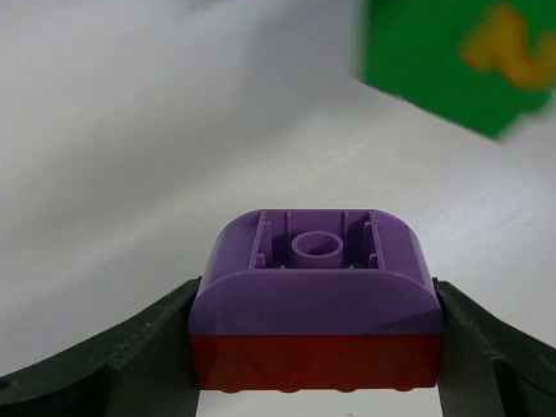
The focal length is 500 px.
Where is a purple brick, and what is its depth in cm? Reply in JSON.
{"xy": [315, 282], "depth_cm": 11.6}
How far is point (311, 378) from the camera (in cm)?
12.7
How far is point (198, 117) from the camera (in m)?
0.242
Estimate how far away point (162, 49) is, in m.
0.232
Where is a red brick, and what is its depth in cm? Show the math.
Pixel: (314, 364)
Endpoints: (195, 364), (439, 362)
Size in the image = √((439 - 195)² + (364 - 362)²) = 244 px
Real size ≈ 6.1 cm
Distance = focal length · real size / size in the image = 500 · 6.1 / 244 = 12.5 cm
